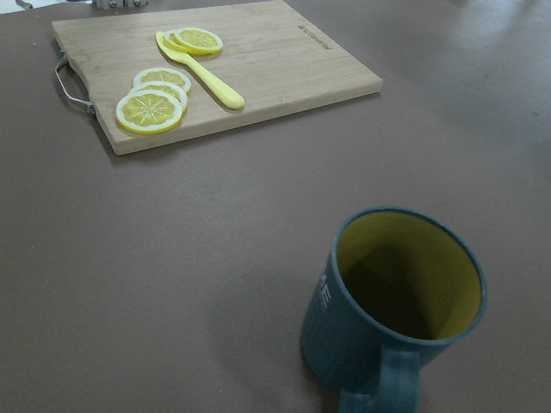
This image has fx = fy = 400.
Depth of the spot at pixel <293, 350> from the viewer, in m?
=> Close to 0.267 m.
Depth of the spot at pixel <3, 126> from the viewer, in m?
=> Close to 0.363 m.
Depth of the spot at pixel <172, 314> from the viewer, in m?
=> Close to 0.270 m.
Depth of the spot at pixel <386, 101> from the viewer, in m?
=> Close to 0.496 m.
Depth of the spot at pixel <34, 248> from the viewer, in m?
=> Close to 0.287 m.
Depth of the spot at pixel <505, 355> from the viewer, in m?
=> Close to 0.288 m.
